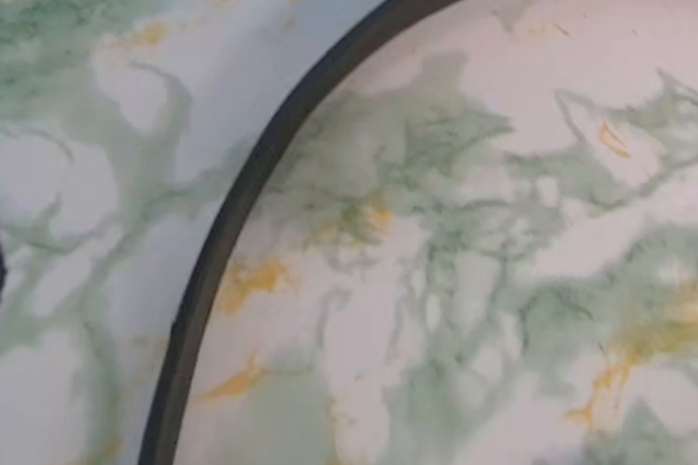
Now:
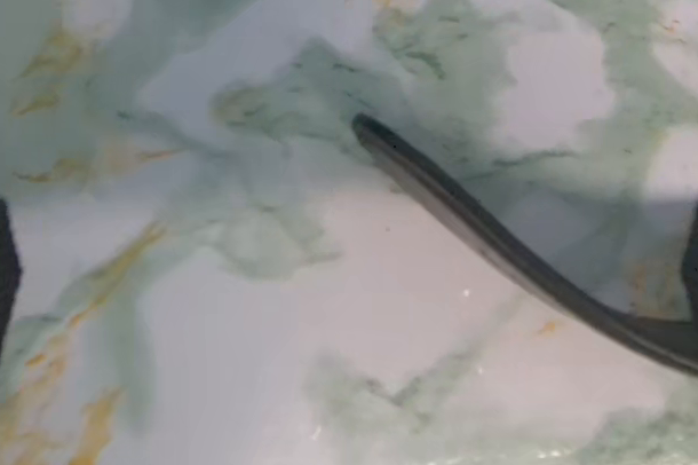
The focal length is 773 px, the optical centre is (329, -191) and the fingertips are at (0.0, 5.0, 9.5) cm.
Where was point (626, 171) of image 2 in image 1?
out of view
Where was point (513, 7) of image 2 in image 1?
[695, 424]
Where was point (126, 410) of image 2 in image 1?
out of view
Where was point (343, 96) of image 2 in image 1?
out of view
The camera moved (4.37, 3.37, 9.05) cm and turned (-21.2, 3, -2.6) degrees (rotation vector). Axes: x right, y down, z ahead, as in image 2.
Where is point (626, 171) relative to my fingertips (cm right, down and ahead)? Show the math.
Same point in image 1: out of view, so can't triangulate
Depth ≈ 17.5 cm
Right of the camera ≈ 6.7 cm
Down from the camera ≈ 7.7 cm
From the fingertips = (right, down, depth) - fingertips = (6.7, 7.7, 17.5) - (0.0, 5.0, 9.5) = (6.7, 2.7, 8.0) cm
Would the fingertips close on that exact spot? no
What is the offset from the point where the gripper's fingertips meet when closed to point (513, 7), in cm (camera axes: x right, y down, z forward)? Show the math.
Same point in image 1: (695, 424)
Lens distortion: small, but non-square pixels can throw off triangulation
Depth ≈ 18.2 cm
Right of the camera ≈ 4.3 cm
Down from the camera ≈ 4.4 cm
From the fingertips = (right, down, depth) - fingertips = (4.3, 4.4, 18.2) - (0.0, 5.0, 9.5) = (4.3, -0.6, 8.7) cm
Would the fingertips close on that exact spot? no
